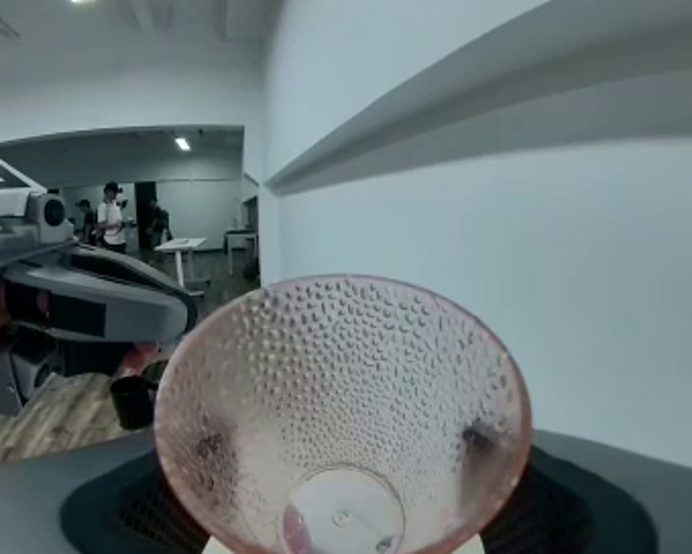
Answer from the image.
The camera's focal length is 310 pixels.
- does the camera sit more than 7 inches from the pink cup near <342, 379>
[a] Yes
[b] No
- b
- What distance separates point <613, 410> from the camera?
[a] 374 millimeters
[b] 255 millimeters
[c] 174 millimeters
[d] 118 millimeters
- a
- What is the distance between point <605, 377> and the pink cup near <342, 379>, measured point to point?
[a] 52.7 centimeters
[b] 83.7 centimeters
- a
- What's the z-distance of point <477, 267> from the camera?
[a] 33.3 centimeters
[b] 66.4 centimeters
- b
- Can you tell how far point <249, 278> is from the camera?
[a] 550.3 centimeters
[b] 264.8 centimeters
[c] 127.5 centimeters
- a
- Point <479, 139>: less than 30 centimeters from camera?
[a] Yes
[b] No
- b
